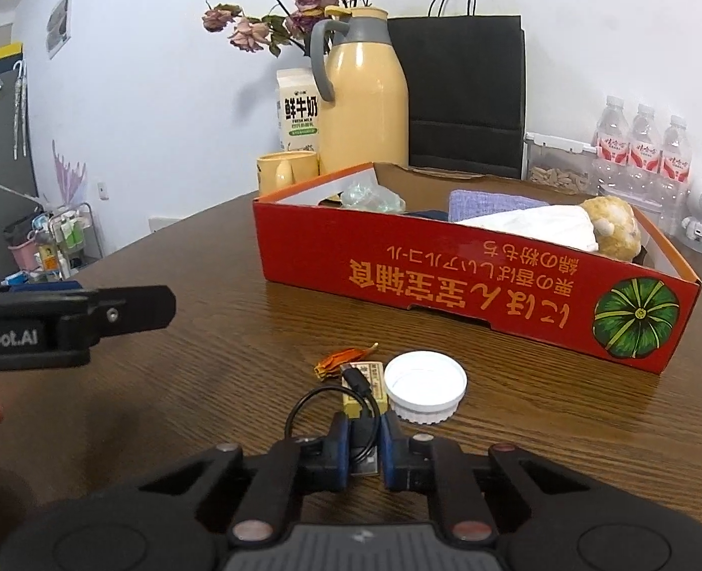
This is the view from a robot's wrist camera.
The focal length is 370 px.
Which one is closer to the lens, the point at (189, 108) or the point at (608, 416), in this image?
=> point at (608, 416)
For the point at (165, 131) and the point at (334, 509), whose distance to the camera is larger?
=> point at (165, 131)
Calculate the distance from the point at (677, 253) to the point at (165, 131). Measure in centimeters.
=> 128.2
Between the point at (639, 244) and the point at (474, 83), what's the distance? Measure in centimeters.
=> 41.0
What depth would a depth sensor at the camera report for the point at (677, 253)? Measure in centimeters.
=> 19.0
Note to self: check how much farther the point at (474, 83) is from the camera than the point at (639, 244). Measure in centimeters.
=> 28.8
